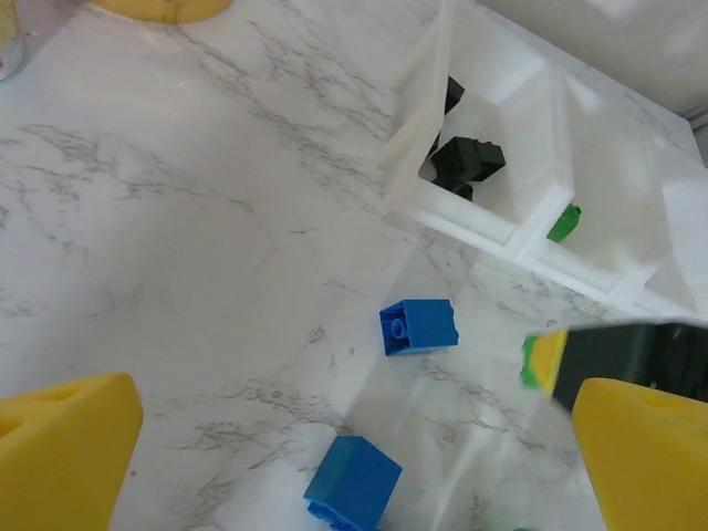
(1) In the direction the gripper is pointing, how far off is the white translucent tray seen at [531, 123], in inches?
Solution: Roughly 12.3 inches.
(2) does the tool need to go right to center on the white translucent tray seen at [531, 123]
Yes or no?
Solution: yes
